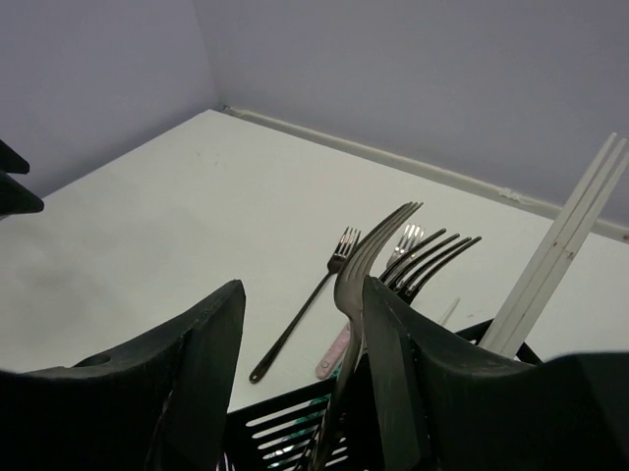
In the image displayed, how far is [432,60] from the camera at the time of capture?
50.5 cm

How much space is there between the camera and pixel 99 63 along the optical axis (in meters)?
0.647

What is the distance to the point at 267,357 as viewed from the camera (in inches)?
14.88

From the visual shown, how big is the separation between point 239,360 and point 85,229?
338mm

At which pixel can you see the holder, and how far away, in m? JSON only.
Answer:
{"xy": [285, 424], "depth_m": 0.191}

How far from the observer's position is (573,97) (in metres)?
0.430

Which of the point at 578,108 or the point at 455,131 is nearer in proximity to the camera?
the point at 578,108

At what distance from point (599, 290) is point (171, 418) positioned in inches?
18.06

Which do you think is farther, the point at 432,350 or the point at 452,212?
the point at 452,212

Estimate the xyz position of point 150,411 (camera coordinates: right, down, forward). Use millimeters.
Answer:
(-28, 29, 64)

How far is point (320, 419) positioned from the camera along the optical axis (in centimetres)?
19.2

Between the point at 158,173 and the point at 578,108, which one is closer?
the point at 578,108

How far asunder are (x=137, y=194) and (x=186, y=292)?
24.3 cm

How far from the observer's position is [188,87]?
79.1 cm

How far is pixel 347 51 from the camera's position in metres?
0.578

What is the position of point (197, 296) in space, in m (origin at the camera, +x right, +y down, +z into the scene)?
(-0.136, 0.067, 0.443)

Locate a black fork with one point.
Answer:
(433,260)

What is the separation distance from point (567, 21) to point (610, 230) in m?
0.253

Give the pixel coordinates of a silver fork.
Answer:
(367, 270)

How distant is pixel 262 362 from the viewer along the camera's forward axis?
1.226 ft
